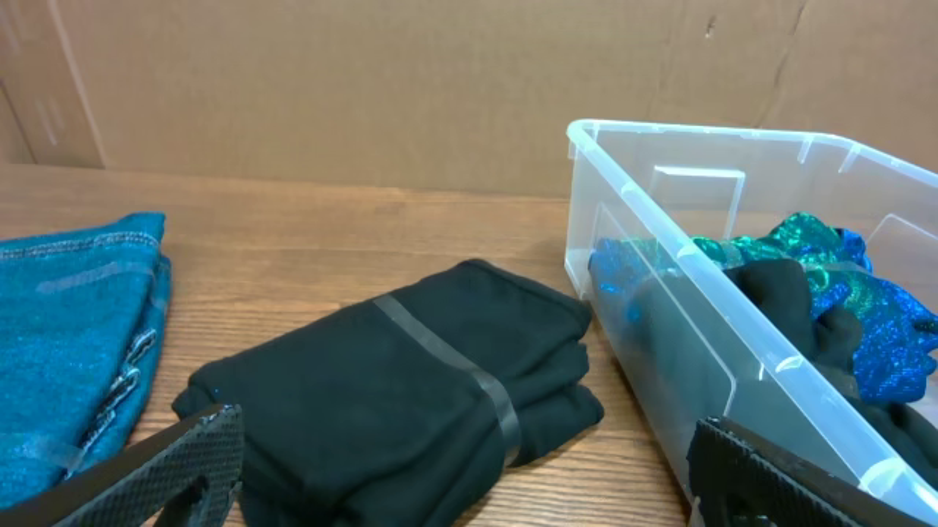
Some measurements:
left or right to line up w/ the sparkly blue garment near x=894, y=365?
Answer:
It's right for the sparkly blue garment near x=894, y=365.
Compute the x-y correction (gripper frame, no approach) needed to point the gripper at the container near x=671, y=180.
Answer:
Aligning the claw with the container near x=671, y=180 in the gripper's frame takes 19.1 cm right and 5.4 cm down.
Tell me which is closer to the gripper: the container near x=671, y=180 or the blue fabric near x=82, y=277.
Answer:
It would be the blue fabric.
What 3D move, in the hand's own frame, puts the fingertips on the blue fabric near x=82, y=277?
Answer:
Shift 26.8 cm left, 7.9 cm down and 21.7 cm forward.
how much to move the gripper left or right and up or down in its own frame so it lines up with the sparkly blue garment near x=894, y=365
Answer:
Move 27.7 cm right and 12.1 cm down.
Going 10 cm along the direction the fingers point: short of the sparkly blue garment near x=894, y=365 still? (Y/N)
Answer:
Y
